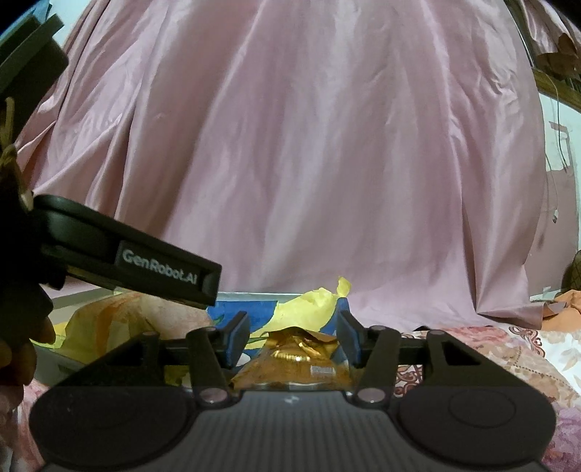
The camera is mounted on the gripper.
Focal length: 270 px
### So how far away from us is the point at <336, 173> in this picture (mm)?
It's 369 millimeters away.

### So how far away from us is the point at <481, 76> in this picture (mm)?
It's 334 millimeters away.

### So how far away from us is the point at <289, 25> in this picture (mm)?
It's 354 millimeters away.

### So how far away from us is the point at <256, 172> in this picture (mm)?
It's 399 millimeters away.

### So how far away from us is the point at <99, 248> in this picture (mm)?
It's 68 millimeters away.

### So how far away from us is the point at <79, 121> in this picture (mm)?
It's 340 millimeters away.

